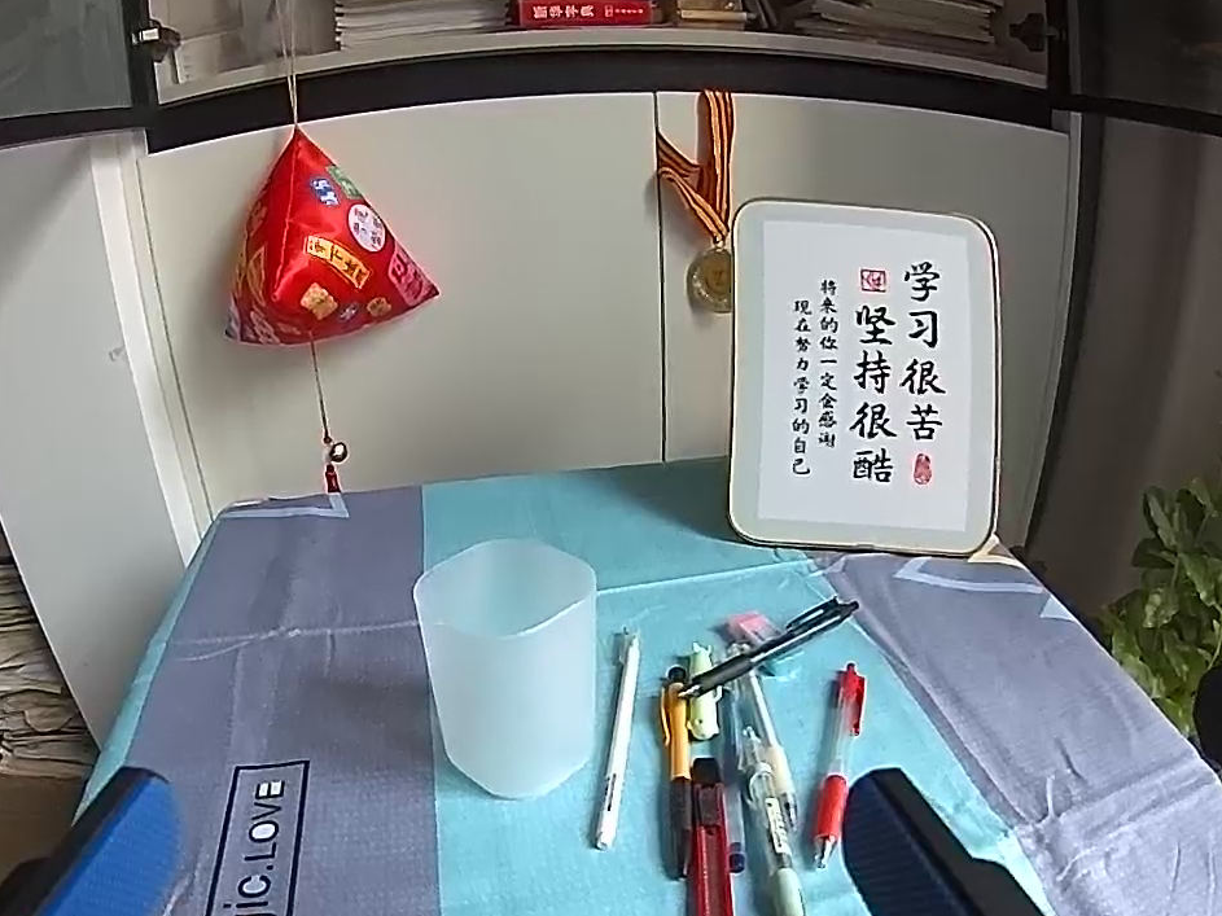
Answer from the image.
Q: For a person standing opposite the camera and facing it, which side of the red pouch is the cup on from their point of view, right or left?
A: Left
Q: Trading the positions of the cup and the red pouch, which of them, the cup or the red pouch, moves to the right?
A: The red pouch
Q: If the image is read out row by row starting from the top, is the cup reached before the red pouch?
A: No
